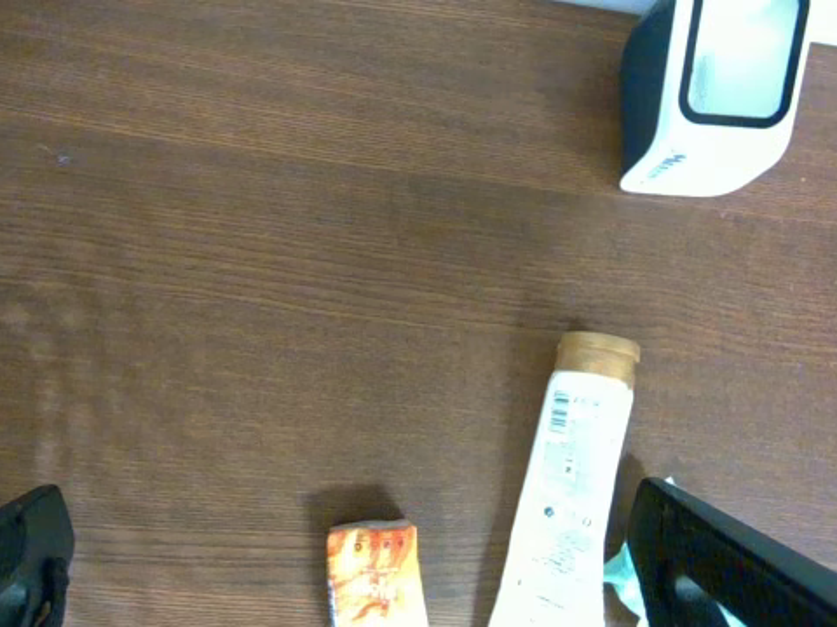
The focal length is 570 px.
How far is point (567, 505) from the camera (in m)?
0.34
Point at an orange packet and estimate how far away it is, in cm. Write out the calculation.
Position in the image: (377, 600)
Edges: (328, 573), (419, 573)
Size in pixels = 419 − 328 = 91 px
Actual size ≈ 5.3 cm
Distance = focal length × actual size ÷ size in pixels = 570 × 5.3 ÷ 91 = 33.2 cm
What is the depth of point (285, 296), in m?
0.37
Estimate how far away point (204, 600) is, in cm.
34.1
